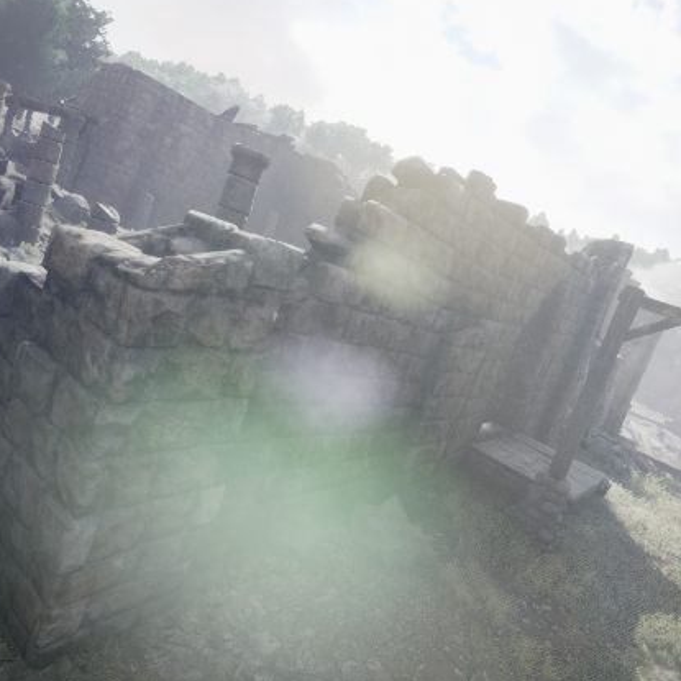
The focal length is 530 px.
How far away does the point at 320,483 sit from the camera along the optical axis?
7.15 metres

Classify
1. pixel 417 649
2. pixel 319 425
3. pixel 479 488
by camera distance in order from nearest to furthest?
pixel 417 649 < pixel 319 425 < pixel 479 488

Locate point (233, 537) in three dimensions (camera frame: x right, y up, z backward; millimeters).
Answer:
(-1189, -2216, -6109)

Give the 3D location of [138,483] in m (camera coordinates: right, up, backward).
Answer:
(-1.58, -1.12, -4.29)

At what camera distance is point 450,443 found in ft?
34.3

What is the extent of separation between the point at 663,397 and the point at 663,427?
12.1 metres

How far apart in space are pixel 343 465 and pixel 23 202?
32.8 ft

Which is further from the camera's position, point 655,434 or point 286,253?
point 655,434

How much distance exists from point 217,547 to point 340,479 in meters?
2.11

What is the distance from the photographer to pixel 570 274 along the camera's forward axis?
1215 cm

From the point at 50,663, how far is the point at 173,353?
8.56 feet

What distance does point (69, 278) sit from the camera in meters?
4.22

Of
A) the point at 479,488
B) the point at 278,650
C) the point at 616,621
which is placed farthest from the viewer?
the point at 479,488

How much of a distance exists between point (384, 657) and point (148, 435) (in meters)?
3.43

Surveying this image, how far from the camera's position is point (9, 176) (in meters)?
14.2

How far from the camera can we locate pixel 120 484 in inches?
164

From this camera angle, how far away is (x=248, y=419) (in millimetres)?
5521

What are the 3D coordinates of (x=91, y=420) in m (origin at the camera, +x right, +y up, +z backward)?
(-1.81, -0.58, -3.96)

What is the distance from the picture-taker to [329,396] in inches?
256

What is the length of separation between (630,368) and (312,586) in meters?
25.3

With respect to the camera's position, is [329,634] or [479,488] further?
[479,488]

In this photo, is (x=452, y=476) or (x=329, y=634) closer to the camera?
(x=329, y=634)

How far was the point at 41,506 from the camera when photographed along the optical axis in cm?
416
